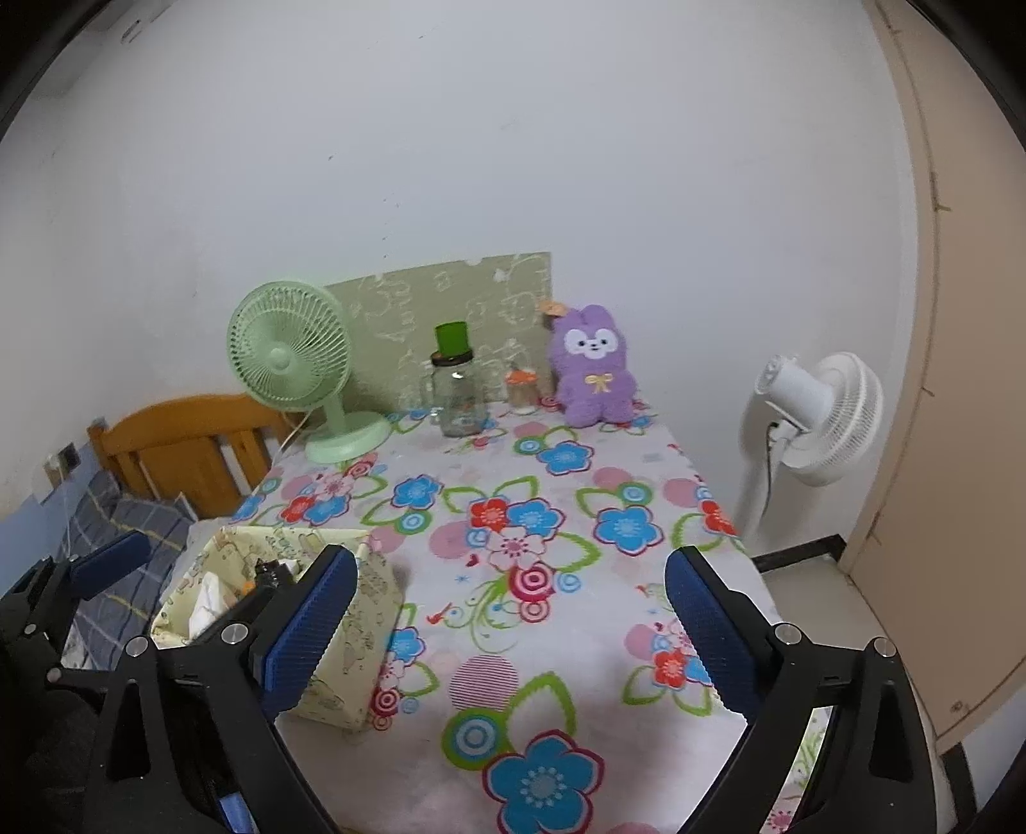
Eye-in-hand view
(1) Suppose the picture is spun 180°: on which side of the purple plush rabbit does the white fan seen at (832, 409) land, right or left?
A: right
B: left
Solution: B
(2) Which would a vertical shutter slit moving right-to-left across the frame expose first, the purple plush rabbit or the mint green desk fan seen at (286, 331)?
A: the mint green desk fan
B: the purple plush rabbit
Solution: B
